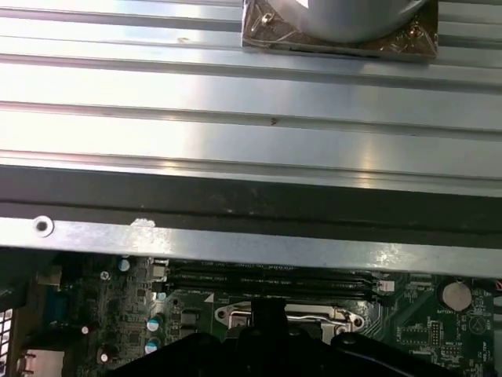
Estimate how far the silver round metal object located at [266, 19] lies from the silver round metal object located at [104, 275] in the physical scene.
9.0 inches
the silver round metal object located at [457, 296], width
0.8 inches
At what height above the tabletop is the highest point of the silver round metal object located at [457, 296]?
1.3 inches
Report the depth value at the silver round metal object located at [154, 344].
8.1 inches
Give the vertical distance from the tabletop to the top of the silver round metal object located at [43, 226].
6.9 inches
